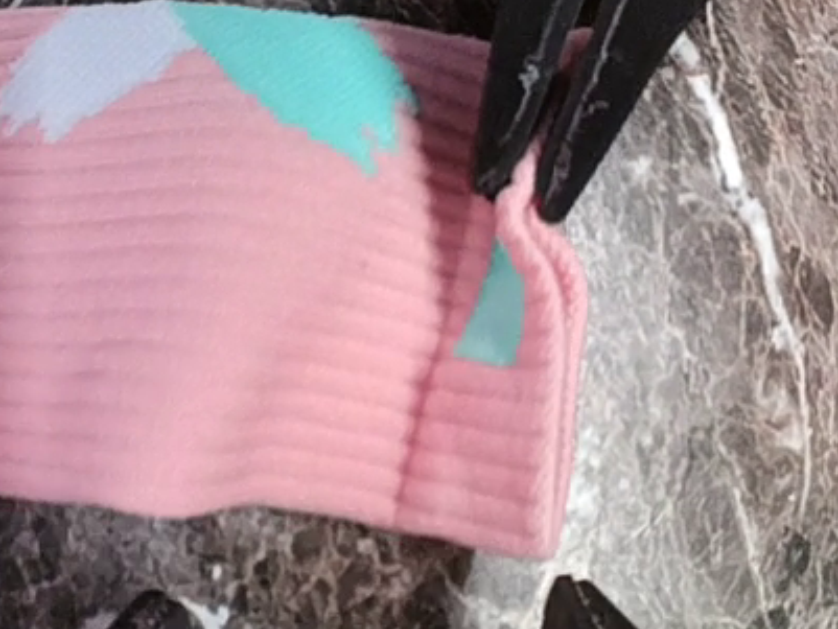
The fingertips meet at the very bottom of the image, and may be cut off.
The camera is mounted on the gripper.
**How far ahead, along the approach direction, is the pink sock seen at 157,255 from the gripper fingers? Report lengths in m. No need to be exact. Just the number.**
0.03

**The gripper needs to line up with the pink sock seen at 157,255; what side-to-side move does that take? Report lengths in m. No need to be exact.**
0.03 to the left

**Tell me whether the hand should shift up or down, as the wrist camera sees it, to point at the pink sock seen at 157,255.**
up

